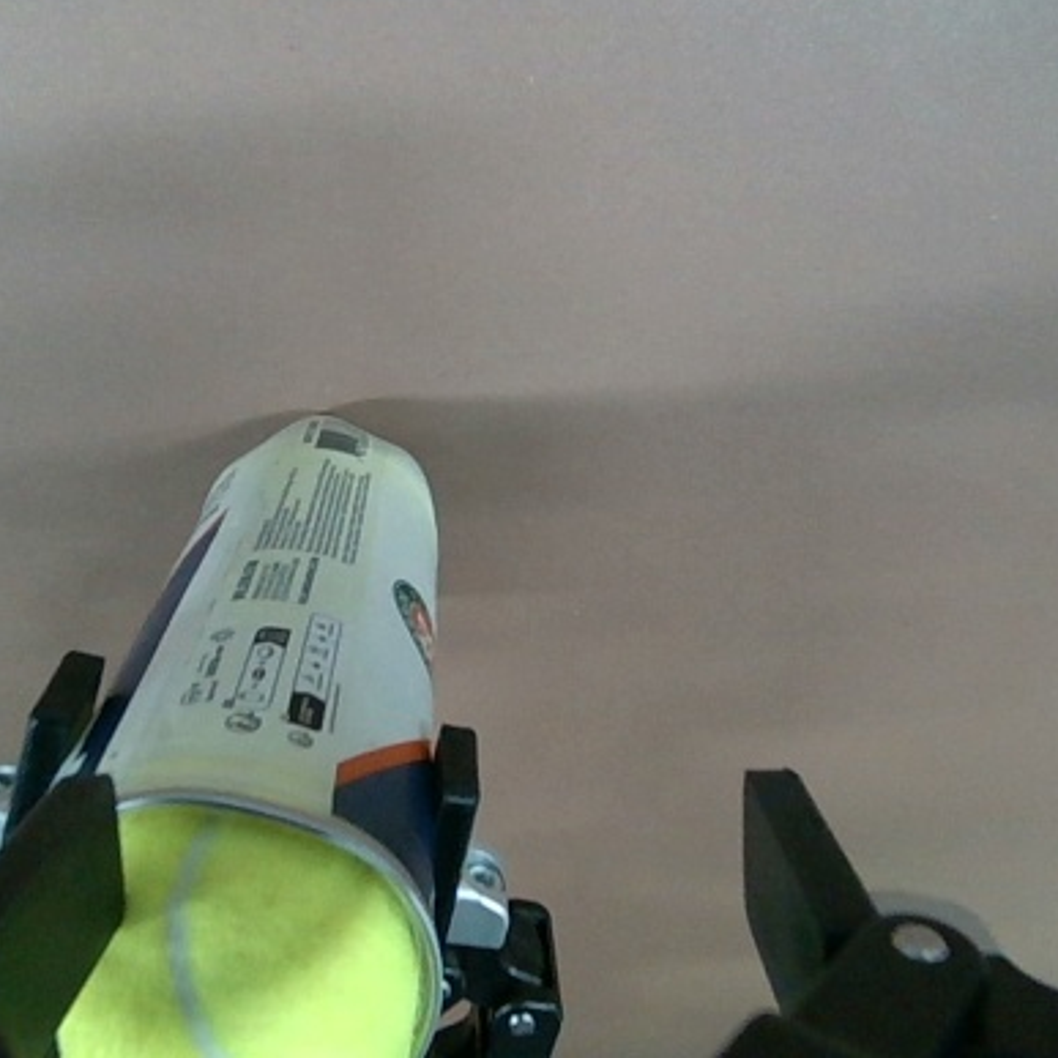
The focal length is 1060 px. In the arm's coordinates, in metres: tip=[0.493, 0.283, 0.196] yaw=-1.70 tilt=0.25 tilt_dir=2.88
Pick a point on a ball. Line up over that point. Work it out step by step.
Ball: pixel (239, 950)
Going straight down, the gripper lands at: (483, 382)
Gap right in the picture ≈ -0.028 m
Gap up in the picture ≈ -0.016 m
Picture right, in the arm's axes = (cos(yaw), sin(yaw)) = (cos(-1.70), sin(-1.70)) = (-0.129, -0.992)
Picture up, in the arm's axes = (-sin(yaw), cos(yaw)) = (0.992, -0.129)
Move = gap right * picture right + gap up * picture up = -0.028 * (-0.129, -0.992) + (-0.016) * (0.992, -0.129) = (-0.012, 0.030) m
Goal = tip + move = (0.493, 0.283) + (-0.012, 0.030) = (0.481, 0.313) m
Length of the move = sqrt((-0.012)^2 + 0.030^2) = 0.032 m
Lined up already (within 0.02 m)? 0.032 >= 0.02, so no
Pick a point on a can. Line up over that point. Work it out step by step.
Can: pixel (293, 597)
Going straight down, the gripper lands at: (483, 382)
Gap right in the picture ≈ -0.034 m
Gap up in the picture ≈ 0.000 m
Picture right, in the arm's axes = (cos(yaw), sin(yaw)) = (cos(-1.70), sin(-1.70)) = (-0.129, -0.992)
Picture up, in the arm's axes = (-sin(yaw), cos(yaw)) = (0.992, -0.129)
Move = gap right * picture right + gap up * picture up = -0.034 * (-0.129, -0.992) + 0.000 * (0.992, -0.129) = (0.004, 0.034) m
Goal = tip + move = (0.493, 0.283) + (0.004, 0.034) = (0.497, 0.317) m
Length of the move = sqrt(0.004^2 + 0.034^2) = 0.034 m
Lined up already (within 0.02 m)? 0.034 >= 0.02, so no
